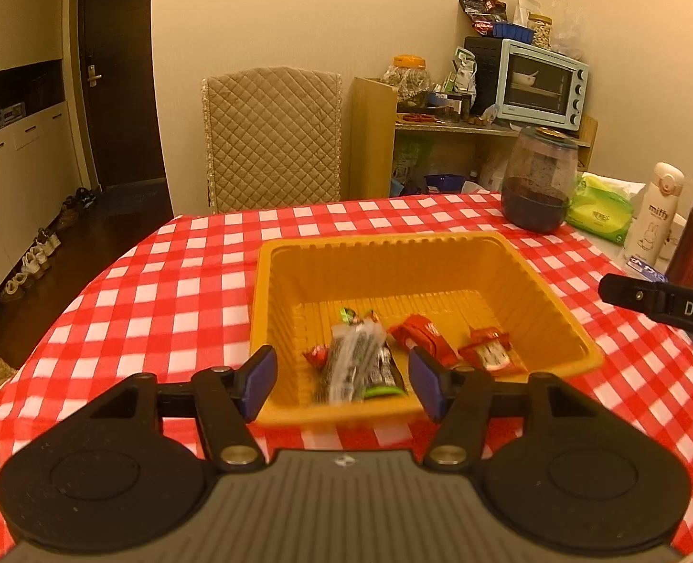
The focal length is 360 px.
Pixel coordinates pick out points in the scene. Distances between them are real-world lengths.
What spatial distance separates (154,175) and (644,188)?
311.5 centimetres

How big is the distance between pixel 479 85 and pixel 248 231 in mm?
1082

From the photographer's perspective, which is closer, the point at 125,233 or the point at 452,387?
the point at 452,387

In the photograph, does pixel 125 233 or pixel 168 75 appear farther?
pixel 125 233

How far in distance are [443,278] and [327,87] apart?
85.6 cm

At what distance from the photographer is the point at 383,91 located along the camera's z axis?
0.930m

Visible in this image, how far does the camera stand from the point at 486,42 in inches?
38.86

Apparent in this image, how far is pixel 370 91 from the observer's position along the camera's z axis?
102.3cm

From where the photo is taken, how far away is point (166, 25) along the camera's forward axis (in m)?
0.881

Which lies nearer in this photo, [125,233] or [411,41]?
[411,41]

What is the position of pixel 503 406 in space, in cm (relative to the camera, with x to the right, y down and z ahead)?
(4.4, 3.5, 8.8)

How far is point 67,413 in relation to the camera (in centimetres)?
23.2

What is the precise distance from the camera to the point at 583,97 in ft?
3.420

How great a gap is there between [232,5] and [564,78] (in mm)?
1255

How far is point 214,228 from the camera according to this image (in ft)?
1.664

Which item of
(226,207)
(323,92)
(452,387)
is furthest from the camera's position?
(226,207)

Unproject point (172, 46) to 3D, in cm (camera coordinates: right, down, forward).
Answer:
(-61.3, -81.6, 93.6)

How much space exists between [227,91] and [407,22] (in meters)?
0.736

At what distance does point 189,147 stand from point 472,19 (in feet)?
3.936

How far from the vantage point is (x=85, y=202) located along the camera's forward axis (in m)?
2.181

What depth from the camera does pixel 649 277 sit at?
15.60 inches

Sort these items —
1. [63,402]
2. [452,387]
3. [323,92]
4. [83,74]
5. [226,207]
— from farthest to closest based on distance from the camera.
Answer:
[83,74], [226,207], [323,92], [63,402], [452,387]

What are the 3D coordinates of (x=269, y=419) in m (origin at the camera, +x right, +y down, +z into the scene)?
(-0.045, 0.081, 0.195)
